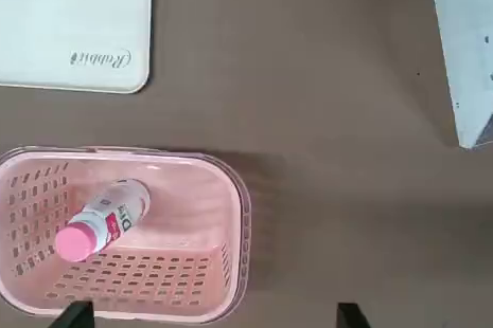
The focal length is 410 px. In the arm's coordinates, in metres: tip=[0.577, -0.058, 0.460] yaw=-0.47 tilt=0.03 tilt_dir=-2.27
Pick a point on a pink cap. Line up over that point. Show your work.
Pink cap: at (74, 240)
Going straight down, the gripper lands at: (239, 180)
Gap right in the picture ≈ -0.168 m
Gap up in the picture ≈ -0.055 m
Picture right, in the arm's axes = (cos(yaw), sin(yaw)) = (cos(-0.47), sin(-0.47)) = (0.892, -0.453)
Picture up, in the arm's axes = (-sin(yaw), cos(yaw)) = (0.453, 0.892)
Move = gap right × picture right + gap up × picture up = -0.168 × (0.892, -0.453) + (-0.055) × (0.453, 0.892) = (-0.175, 0.027) m
Goal = tip + move = (0.577, -0.058) + (-0.175, 0.027) = (0.402, -0.031) m
Length of the move = √((-0.175)² + 0.027²) = 0.177 m
Lined up before the move (within 0.02 m)? 0.177 ≥ 0.02, so no
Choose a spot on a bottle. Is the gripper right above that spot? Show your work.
Bottle: at (122, 205)
Going straight down, the gripper lands at: (239, 180)
Gap right in the picture ≈ -0.146 m
Gap up in the picture ≈ -0.039 m
Picture right, in the arm's axes = (cos(yaw), sin(yaw)) = (cos(-0.47), sin(-0.47)) = (0.892, -0.453)
Picture up, in the arm's axes = (-sin(yaw), cos(yaw)) = (0.453, 0.892)
Move = gap right × picture right + gap up × picture up = -0.146 × (0.892, -0.453) + (-0.039) × (0.453, 0.892) = (-0.148, 0.031) m
Goal = tip + move = (0.577, -0.058) + (-0.148, 0.031) = (0.429, -0.027) m
Length of the move = √((-0.148)² + 0.031²) = 0.151 m
Lined up (within 0.02 m)? 0.151 ≥ 0.02, so no
